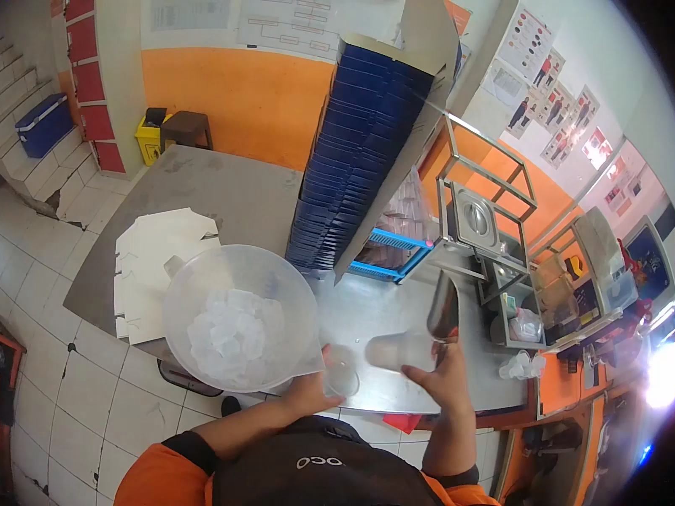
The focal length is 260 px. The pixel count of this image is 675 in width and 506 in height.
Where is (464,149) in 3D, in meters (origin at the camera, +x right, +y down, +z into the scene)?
(0.859, -0.663, 1.464)

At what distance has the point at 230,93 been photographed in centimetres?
137.6

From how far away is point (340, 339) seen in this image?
0.590m

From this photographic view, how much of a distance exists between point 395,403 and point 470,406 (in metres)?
0.308

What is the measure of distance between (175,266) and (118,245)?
15.86 inches

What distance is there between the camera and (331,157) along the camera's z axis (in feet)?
1.154

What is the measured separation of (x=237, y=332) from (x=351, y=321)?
1.052ft

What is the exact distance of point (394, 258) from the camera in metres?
0.686

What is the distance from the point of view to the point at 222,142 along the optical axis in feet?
5.393

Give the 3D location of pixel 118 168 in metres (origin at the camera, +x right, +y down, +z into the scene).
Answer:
(-1.557, -0.630, 1.296)

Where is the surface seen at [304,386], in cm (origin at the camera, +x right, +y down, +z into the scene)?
(-4.9, 22.1, 38.7)

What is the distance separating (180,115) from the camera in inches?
56.21

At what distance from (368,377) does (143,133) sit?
1.950 metres

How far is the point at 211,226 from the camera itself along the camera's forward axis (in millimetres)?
639

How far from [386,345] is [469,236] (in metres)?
0.349

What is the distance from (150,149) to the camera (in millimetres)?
1466

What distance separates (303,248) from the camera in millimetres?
544

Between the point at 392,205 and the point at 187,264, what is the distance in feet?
1.631
